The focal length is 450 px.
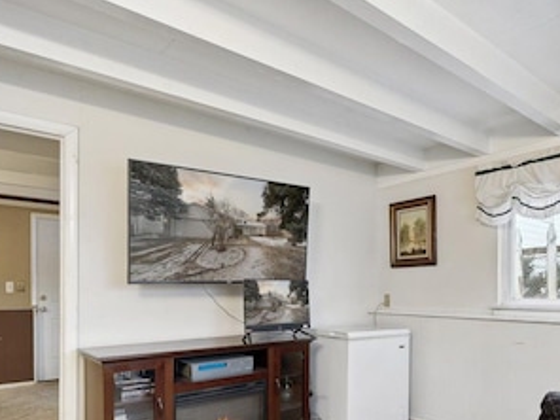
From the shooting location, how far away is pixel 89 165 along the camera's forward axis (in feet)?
9.71

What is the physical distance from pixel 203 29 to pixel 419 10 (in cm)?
93

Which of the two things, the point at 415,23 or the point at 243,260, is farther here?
the point at 243,260

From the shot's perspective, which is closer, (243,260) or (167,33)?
(167,33)

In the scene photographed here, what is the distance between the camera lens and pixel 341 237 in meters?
4.08

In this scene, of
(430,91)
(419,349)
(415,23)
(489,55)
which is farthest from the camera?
(419,349)

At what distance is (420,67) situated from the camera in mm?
2641

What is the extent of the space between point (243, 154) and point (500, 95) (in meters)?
1.83

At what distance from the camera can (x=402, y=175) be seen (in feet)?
13.7

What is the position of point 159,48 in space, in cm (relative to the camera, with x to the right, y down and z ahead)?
(-59, -80, 261)

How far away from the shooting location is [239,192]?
318cm

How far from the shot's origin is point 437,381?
11.2 feet

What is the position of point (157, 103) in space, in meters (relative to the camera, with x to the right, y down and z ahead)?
(-0.76, -0.65, 3.22)

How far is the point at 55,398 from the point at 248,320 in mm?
2820

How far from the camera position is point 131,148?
310 cm

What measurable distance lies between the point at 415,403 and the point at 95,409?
250cm

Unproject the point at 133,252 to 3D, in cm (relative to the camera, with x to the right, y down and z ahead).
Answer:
(-85, 28, 282)

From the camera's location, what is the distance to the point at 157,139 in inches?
126

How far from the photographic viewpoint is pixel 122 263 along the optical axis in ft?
9.79

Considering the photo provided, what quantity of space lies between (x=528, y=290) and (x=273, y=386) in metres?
2.01

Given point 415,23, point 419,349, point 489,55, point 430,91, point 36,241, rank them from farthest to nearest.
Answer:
point 36,241
point 419,349
point 430,91
point 489,55
point 415,23

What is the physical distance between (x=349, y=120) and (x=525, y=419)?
98.3 inches
